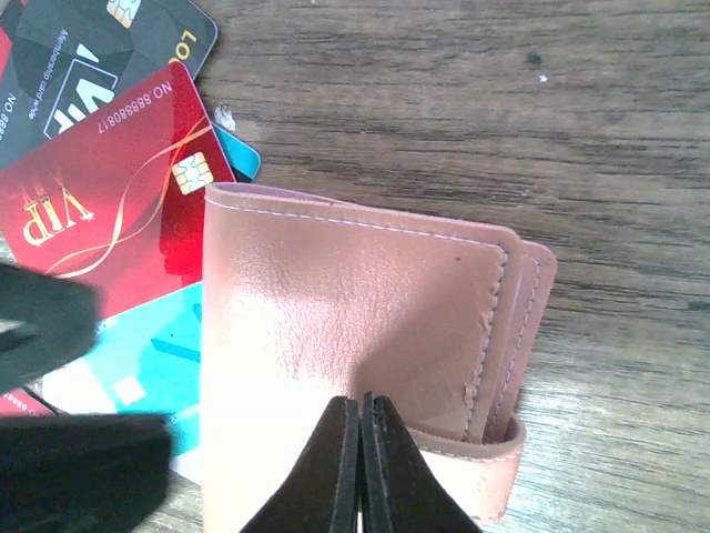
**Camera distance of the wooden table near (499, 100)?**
0.091 m

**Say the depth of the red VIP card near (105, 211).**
0.127 m

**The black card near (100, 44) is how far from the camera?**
0.115 m

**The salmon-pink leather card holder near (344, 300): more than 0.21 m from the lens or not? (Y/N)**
N

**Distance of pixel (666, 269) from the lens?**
0.089 m

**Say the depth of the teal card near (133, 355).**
0.136 m

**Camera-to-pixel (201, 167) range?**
0.114 m

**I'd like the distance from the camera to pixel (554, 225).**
0.093 m

